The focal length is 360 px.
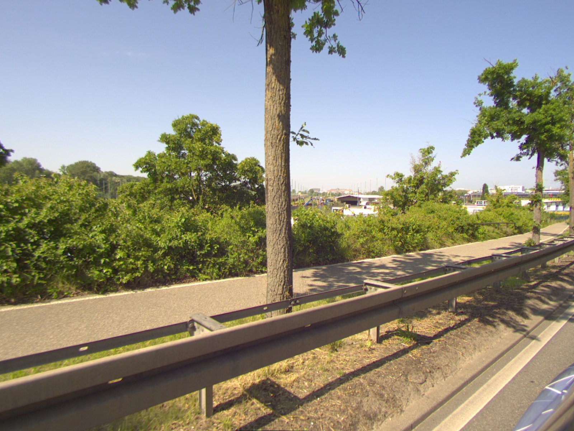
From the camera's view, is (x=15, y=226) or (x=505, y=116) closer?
(x=15, y=226)

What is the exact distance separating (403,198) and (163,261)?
17.6 m

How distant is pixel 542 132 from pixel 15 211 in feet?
45.0

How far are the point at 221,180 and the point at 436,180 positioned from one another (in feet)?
42.6

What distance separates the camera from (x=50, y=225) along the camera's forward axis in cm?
525

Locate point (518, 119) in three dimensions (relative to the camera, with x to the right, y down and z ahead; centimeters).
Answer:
(726, -292, 1154)

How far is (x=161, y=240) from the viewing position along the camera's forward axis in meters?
6.14

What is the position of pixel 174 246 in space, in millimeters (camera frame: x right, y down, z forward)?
(-2014, 540, 6259)

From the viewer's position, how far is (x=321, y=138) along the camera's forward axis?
10.7ft

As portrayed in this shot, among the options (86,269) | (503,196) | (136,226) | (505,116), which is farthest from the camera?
(503,196)

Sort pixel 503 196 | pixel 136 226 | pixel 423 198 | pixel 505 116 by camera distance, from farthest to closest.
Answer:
pixel 503 196 → pixel 423 198 → pixel 505 116 → pixel 136 226

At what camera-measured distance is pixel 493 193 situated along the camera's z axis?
38992 millimetres

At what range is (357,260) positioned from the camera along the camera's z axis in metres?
9.41

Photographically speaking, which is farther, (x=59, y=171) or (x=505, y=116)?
(x=505, y=116)

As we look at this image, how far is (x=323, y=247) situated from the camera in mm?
8733

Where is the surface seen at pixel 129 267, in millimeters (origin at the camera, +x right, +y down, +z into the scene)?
(-2447, 773, 5424)

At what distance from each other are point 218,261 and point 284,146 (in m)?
3.68

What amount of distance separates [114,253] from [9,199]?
5.09 ft

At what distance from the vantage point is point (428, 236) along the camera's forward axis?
45.2ft

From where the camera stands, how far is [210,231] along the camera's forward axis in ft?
22.2

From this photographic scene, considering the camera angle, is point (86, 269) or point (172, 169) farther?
point (172, 169)

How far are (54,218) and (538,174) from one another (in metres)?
13.6

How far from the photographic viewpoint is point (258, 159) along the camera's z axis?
15.1 m
